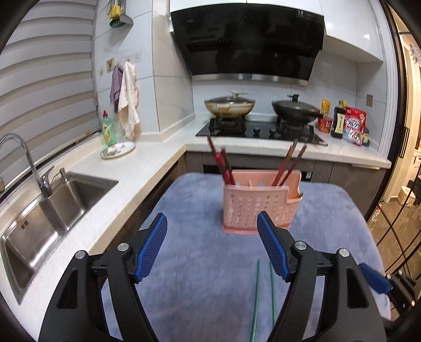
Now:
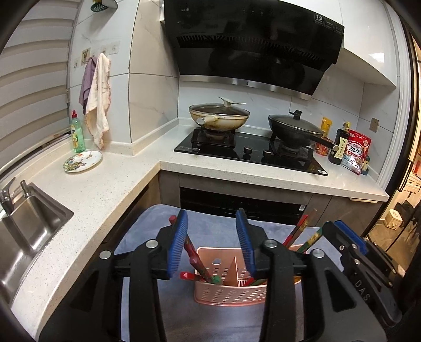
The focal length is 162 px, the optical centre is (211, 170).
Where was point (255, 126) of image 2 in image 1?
[262, 113]
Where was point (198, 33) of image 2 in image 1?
[203, 39]
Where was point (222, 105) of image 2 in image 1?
[231, 97]
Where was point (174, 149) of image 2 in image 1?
[196, 135]
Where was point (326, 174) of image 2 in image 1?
[326, 144]
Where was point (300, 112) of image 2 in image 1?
[298, 95]
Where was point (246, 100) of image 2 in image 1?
[251, 91]
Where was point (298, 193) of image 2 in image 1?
[302, 161]
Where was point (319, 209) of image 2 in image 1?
[325, 176]
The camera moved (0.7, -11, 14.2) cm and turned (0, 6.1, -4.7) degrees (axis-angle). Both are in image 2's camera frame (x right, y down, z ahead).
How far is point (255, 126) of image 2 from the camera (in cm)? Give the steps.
Same point in image 1: (262, 113)
Lens distortion: too large to triangulate
Estimated depth ≈ 108.2 cm
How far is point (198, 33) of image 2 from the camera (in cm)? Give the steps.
Same point in image 1: (203, 39)
Lens distortion: too large to triangulate
Estimated depth ≈ 58.1 cm
